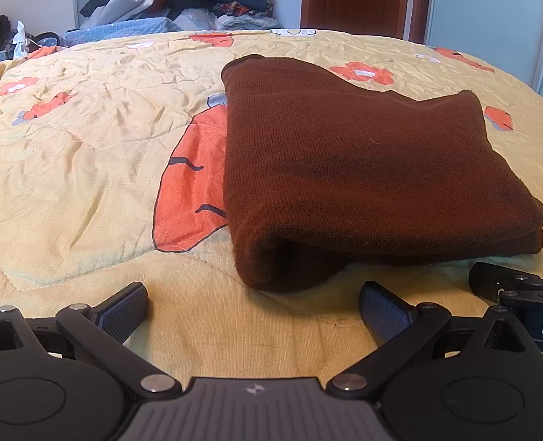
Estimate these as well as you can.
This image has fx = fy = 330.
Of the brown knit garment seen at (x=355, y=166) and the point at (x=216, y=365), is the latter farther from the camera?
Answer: No
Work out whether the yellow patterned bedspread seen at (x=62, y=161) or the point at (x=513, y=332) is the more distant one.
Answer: yellow patterned bedspread seen at (x=62, y=161)
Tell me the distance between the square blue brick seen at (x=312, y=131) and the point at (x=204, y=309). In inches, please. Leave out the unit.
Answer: Not in this picture
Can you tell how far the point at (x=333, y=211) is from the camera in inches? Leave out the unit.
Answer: 5
